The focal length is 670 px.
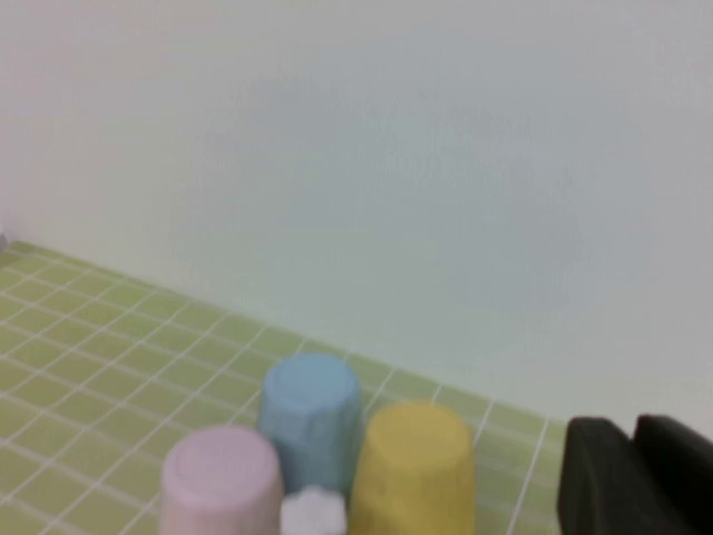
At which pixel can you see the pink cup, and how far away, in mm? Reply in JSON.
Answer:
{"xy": [222, 482], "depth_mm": 338}

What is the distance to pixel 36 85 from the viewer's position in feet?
2.37

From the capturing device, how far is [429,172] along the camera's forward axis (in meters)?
0.54

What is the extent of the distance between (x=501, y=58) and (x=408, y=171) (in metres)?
0.12

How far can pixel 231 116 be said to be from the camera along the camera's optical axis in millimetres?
619

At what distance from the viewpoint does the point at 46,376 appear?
25.50 inches

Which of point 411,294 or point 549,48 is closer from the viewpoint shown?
point 549,48

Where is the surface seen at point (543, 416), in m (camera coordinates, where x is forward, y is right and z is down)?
(0.611, 0.175, 0.125)

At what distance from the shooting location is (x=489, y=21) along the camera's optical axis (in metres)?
0.46

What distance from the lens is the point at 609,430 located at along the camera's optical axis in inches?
4.16

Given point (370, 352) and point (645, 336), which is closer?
point (645, 336)

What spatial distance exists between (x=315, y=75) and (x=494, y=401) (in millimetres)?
333

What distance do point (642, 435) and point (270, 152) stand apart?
1.776ft

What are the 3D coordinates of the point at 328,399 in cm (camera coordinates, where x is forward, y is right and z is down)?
(39.1, -1.2, 7.1)

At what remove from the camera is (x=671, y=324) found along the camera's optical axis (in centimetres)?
51.0

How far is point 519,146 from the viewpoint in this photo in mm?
493

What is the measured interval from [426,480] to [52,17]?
57.9cm

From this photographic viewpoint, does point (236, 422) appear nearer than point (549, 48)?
No
